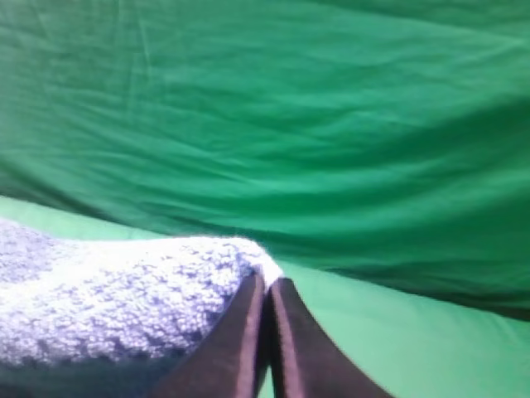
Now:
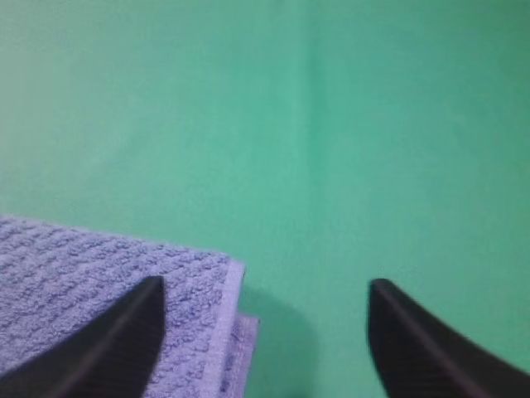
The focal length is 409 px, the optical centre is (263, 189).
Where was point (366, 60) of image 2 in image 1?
out of view
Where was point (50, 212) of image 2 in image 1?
out of view
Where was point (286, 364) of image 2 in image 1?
out of view
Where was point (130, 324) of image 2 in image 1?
on the gripper
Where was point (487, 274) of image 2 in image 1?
out of view
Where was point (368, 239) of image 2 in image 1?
out of view
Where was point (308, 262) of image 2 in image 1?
out of view
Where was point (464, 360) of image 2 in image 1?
on the gripper
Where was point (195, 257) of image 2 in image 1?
out of view
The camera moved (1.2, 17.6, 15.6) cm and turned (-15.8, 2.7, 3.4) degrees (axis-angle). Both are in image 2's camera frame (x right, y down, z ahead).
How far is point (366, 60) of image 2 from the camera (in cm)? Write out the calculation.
Same point in image 1: out of view, so can't triangulate
Depth ≈ 27.1 cm
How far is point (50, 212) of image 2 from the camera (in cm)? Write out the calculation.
Same point in image 1: out of view, so can't triangulate
Depth ≈ 21.9 cm
